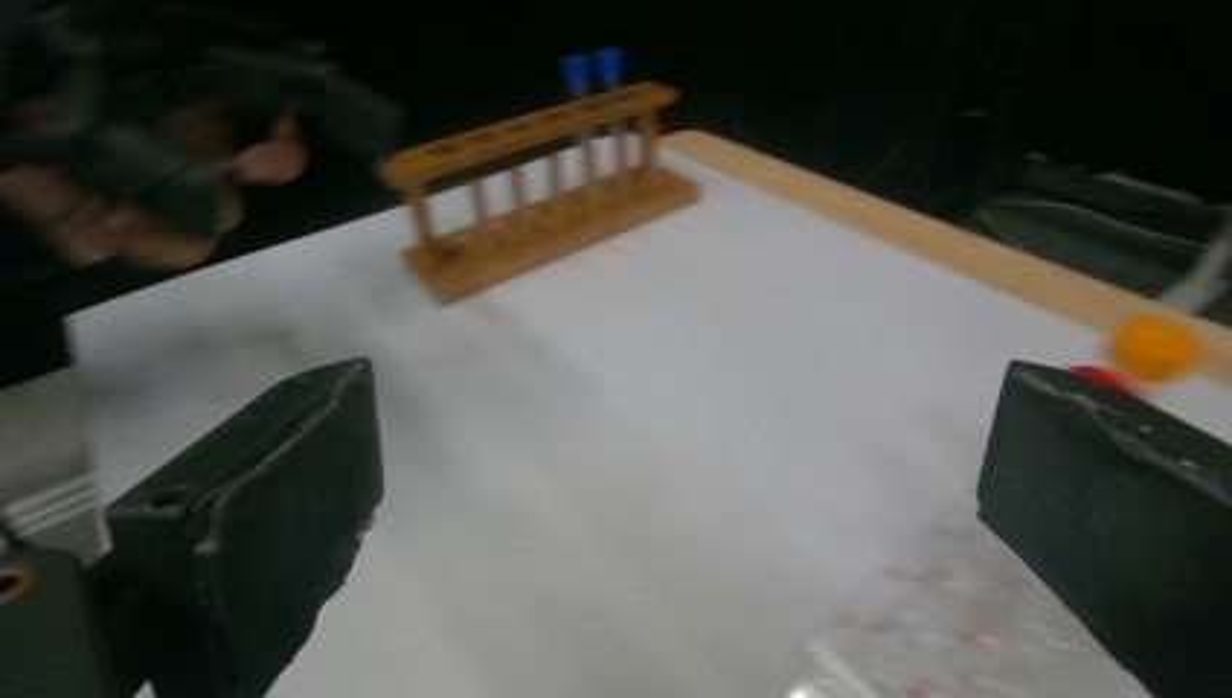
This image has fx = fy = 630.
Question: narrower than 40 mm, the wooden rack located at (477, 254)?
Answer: no

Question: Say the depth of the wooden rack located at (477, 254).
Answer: The camera is 45.7 cm from the wooden rack located at (477, 254).

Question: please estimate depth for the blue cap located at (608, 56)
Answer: Looks like 46.8 cm.

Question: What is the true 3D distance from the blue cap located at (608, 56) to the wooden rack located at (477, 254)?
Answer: My estimate is 17.7 cm.

